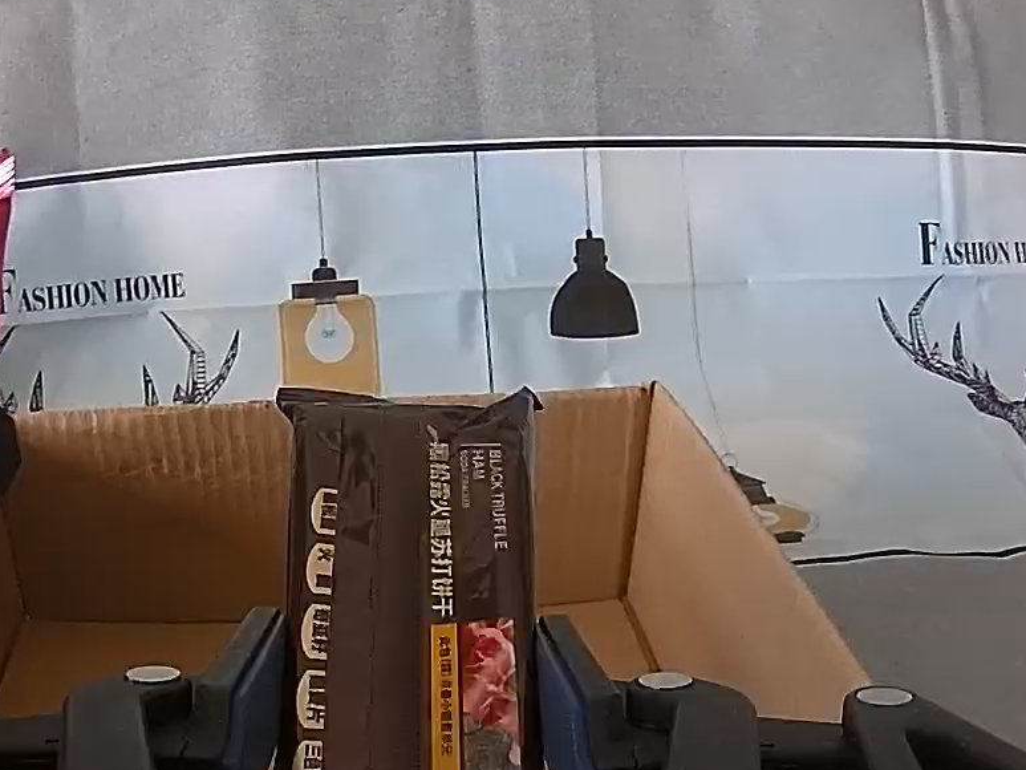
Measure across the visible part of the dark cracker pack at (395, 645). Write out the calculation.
Actual size ≈ 3.0 cm
Edge pixels: (292, 645), (534, 645)
Apparent size = 534 - 292 = 242 px
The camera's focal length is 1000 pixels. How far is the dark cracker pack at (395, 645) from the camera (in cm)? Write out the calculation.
Distance = focal length * actual size / apparent size = 1000 * 3.0 / 242 = 12.4 cm
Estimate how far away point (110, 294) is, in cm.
61.4
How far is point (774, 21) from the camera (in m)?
0.592
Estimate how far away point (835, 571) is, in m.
0.472
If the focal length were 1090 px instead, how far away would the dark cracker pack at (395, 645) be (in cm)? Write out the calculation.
Distance = focal length * actual size / apparent size = 1090 * 3.0 / 242 = 13.5 cm
